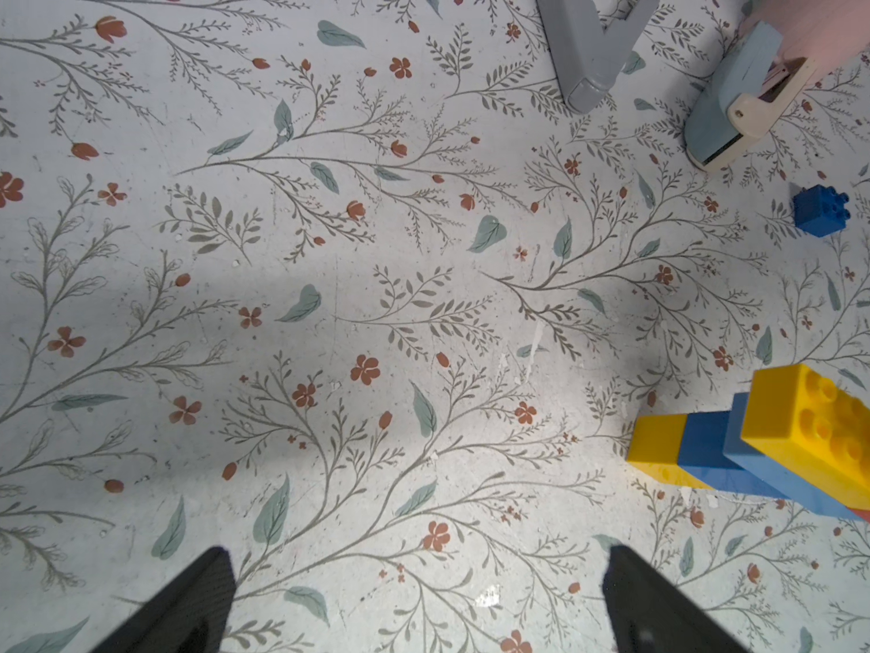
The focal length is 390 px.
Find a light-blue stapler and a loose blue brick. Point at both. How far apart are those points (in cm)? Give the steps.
Light-blue stapler: at (730, 113), depth ≈ 29.9 cm
Loose blue brick: at (820, 210), depth ≈ 34.3 cm
Offset across the image ≈ 12.7 cm
Depth offset = 34.3 − 29.9 = 4.4 cm
Straight-line distance = √(offset across the image² + depth offset²) = √(12.7² + 4.4²) = 13.4 cm
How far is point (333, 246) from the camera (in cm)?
23.3
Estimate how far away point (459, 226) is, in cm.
26.0
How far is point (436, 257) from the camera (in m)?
0.25
